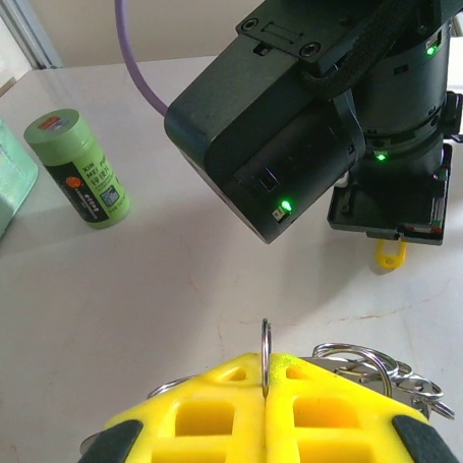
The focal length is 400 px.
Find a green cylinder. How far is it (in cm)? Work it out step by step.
Position in the image: (60, 136)
Endpoints: (44, 115), (120, 220)
Apparent size = √((120 − 44)² + (220 − 115)²) = 130 px
True size ≈ 11.4 cm
Depth = focal length × true size ÷ apparent size = 400 × 11.4 ÷ 130 = 35.1 cm
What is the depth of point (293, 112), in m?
0.145
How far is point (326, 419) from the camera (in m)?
0.073
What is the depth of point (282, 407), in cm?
6.8
